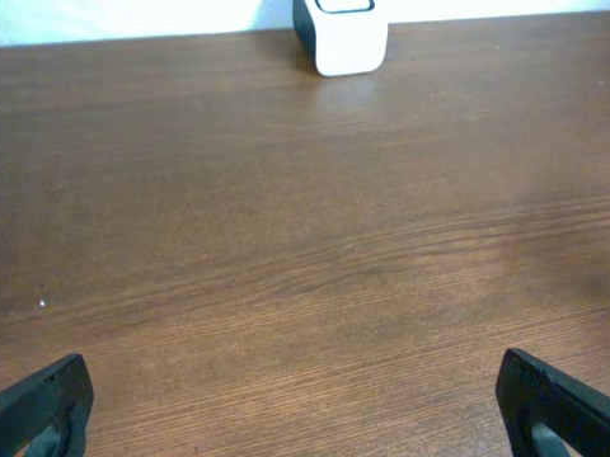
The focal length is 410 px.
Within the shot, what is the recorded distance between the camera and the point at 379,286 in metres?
0.306

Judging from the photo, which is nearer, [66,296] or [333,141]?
[66,296]

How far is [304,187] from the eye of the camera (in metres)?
0.371

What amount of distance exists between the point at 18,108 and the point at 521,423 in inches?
19.84

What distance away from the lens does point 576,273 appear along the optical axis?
328 mm

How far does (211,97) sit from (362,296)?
0.953 ft

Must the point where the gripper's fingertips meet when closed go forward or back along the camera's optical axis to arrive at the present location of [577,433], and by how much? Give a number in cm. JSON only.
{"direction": "back", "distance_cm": 2.5}

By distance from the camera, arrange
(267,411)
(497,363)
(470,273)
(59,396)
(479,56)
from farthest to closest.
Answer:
(479,56) > (470,273) > (497,363) > (267,411) > (59,396)

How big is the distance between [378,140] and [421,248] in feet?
0.467

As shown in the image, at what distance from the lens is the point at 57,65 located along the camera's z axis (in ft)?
1.567

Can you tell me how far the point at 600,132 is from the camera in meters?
0.469

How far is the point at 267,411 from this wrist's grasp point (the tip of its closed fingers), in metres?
0.164

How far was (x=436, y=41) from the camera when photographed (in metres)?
0.595

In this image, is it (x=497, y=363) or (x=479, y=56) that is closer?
(x=497, y=363)

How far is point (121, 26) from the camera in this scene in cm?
53.4

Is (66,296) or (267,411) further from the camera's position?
(66,296)

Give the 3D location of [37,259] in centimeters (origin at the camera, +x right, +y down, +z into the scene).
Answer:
(-19.6, 2.3, 29.7)

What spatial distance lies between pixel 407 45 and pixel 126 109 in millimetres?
389

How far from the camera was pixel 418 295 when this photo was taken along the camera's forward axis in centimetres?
30.3

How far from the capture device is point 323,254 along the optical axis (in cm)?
32.2

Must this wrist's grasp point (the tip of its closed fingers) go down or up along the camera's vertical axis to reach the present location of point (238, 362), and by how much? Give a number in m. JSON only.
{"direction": "down", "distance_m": 0.050}

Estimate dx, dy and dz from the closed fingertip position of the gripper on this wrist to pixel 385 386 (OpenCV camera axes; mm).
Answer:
(53, 64, 161)

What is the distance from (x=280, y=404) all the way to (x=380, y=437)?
0.061 meters

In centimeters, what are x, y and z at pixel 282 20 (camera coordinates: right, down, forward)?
(-3.2, -29.5, 58.4)

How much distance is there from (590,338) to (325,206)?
21.7 centimetres

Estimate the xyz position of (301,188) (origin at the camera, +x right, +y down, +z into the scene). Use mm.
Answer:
(-3, -36, 369)

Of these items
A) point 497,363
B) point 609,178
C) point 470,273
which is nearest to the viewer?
point 497,363
